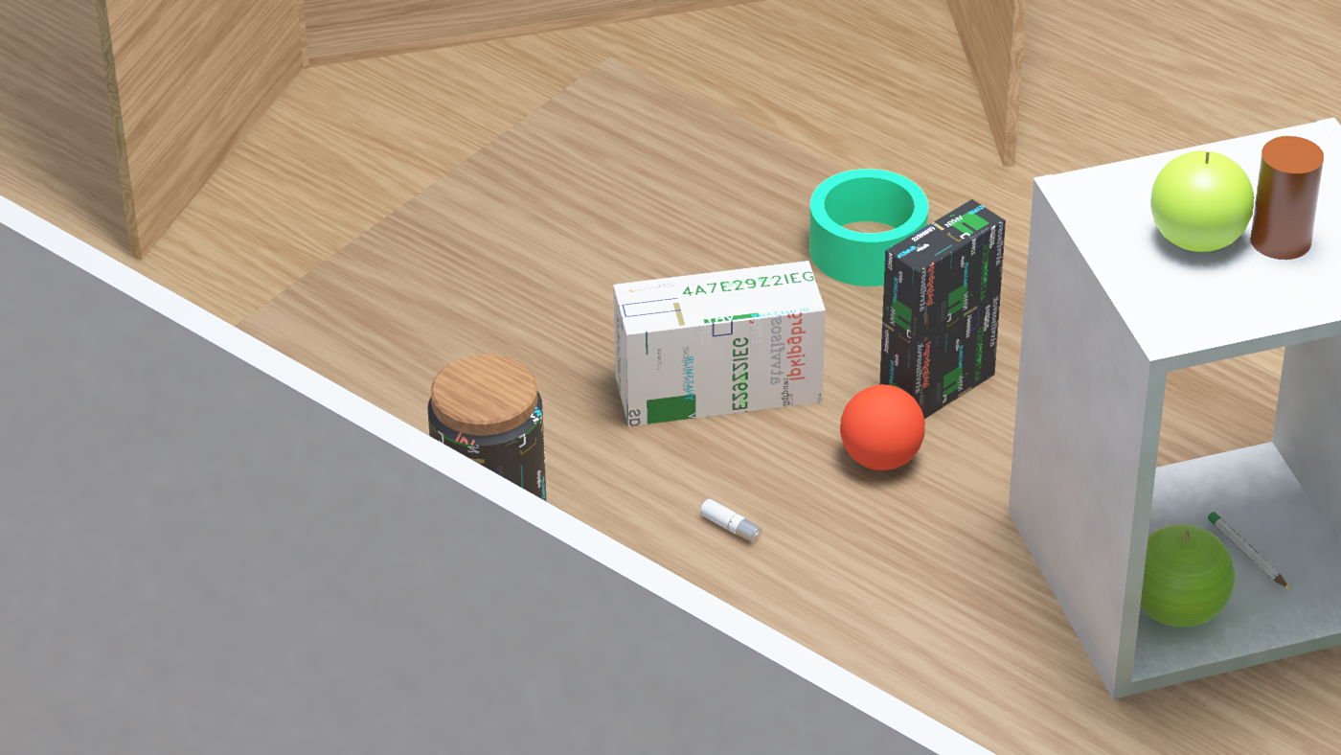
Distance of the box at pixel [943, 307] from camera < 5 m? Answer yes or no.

Yes

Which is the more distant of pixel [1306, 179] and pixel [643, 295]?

Pixel [643, 295]

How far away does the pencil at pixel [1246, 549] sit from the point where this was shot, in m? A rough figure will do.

Approximately 2.6 m

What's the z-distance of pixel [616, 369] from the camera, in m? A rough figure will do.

Approximately 2.8 m

